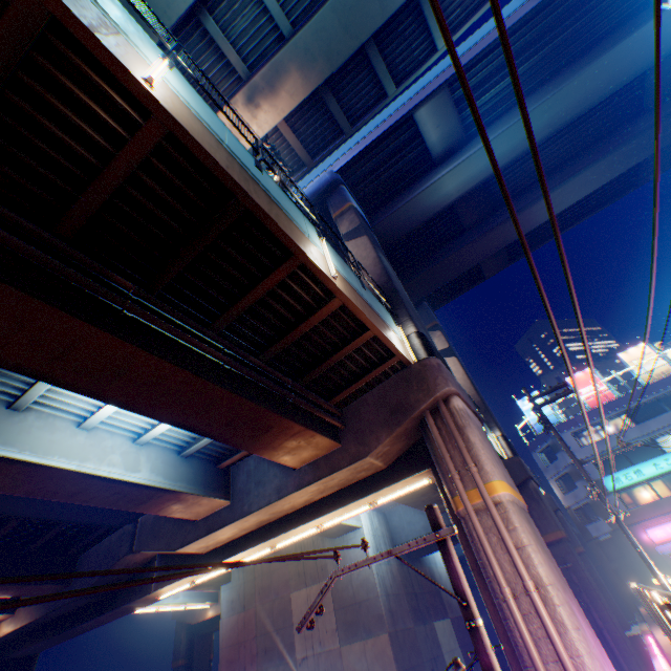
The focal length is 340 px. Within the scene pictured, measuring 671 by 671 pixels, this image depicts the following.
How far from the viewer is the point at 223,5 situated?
15242 mm

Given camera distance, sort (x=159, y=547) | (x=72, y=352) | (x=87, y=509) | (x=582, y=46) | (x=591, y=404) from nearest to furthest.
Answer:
(x=72, y=352) → (x=159, y=547) → (x=87, y=509) → (x=582, y=46) → (x=591, y=404)

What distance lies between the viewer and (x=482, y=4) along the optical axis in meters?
17.2

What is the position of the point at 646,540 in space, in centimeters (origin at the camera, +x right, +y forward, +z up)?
(2649, 2859, -1747)

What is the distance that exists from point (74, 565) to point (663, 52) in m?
43.8

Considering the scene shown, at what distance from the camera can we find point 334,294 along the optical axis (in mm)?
8805

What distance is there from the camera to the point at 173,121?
5.50 meters

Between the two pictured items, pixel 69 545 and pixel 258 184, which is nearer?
pixel 258 184

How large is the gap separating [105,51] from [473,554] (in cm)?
1307

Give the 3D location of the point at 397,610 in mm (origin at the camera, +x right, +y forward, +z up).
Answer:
(3457, 18594, -15253)

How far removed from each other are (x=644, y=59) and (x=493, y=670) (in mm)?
30996

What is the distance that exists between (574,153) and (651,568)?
87.4 ft

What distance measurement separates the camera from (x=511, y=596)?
7551mm

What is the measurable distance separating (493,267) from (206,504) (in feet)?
99.4

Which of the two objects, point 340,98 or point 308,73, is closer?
point 308,73

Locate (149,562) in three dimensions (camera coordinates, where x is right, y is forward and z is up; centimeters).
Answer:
(-912, 1644, -1112)

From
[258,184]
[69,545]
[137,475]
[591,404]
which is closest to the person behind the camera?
[258,184]

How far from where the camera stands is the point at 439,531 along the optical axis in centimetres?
477

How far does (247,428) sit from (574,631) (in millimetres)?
8781

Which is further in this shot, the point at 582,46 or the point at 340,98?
the point at 582,46

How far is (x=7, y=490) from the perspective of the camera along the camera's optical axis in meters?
9.60

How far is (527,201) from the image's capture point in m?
26.0

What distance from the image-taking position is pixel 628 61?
20.0 m
